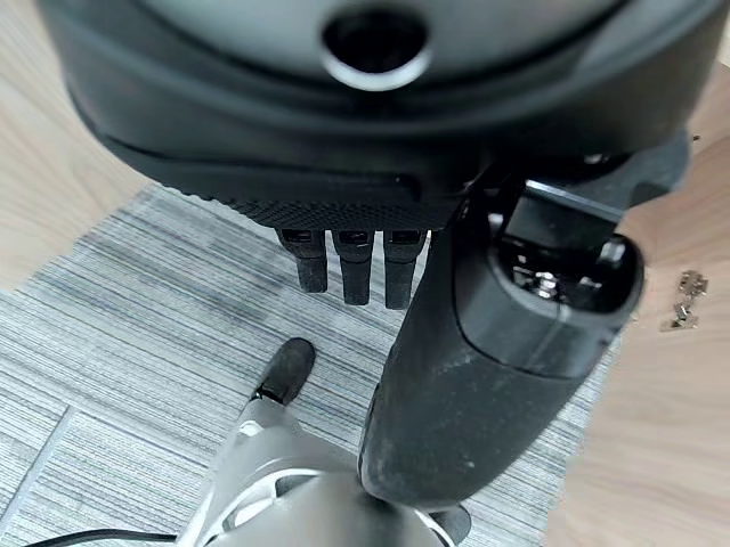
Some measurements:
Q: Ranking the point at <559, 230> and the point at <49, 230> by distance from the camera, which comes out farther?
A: the point at <49, 230>
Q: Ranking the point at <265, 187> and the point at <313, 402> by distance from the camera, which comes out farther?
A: the point at <313, 402>
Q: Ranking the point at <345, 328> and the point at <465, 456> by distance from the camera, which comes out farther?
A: the point at <345, 328>
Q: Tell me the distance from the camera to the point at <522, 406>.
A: 7.6 cm
